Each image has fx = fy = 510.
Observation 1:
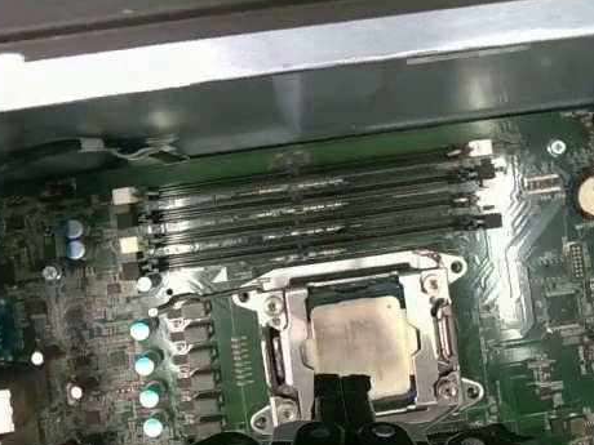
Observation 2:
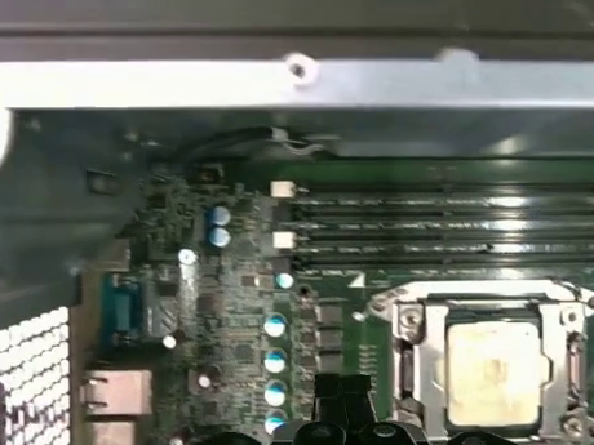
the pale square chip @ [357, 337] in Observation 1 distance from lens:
21.8 cm.
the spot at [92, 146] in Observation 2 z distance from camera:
13.2 cm.
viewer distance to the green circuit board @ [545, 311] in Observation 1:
22.6 cm.
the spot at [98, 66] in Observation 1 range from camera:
7.6 cm.
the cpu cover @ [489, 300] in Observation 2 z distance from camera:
21.9 cm.
